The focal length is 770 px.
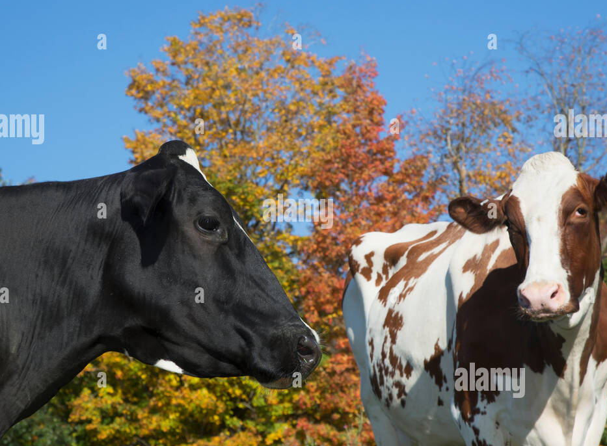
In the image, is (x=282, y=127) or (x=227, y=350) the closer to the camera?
(x=227, y=350)

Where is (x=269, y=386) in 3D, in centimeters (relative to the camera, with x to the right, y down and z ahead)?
(-12, 59, 276)

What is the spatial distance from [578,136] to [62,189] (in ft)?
58.1

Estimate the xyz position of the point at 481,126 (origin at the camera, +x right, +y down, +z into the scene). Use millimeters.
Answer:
(4550, -2465, 19818)

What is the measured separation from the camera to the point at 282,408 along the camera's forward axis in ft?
55.2

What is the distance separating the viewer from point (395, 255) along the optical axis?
6.36 meters

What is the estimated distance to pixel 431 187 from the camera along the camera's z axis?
717 inches

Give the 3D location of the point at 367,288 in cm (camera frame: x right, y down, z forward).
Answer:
(53, 55, 644)

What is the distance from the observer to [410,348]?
5209 millimetres

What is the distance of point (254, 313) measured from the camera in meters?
2.76

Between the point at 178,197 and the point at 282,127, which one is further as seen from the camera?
the point at 282,127

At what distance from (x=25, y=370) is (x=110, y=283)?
0.41 meters

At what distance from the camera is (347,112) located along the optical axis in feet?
68.7

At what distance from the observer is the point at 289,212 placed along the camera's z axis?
18.0 metres

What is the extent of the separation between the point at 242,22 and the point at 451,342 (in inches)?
775

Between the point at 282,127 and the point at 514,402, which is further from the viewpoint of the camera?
the point at 282,127

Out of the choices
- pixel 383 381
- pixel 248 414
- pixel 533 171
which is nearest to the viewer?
pixel 533 171

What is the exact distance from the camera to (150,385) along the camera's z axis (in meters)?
17.6

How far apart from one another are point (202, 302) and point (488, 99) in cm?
1870

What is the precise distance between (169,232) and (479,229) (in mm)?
2351

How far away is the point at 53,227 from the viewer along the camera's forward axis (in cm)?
280

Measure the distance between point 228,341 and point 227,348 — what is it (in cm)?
3

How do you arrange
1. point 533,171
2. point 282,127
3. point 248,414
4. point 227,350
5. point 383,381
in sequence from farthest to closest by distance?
point 282,127 > point 248,414 > point 383,381 > point 533,171 > point 227,350
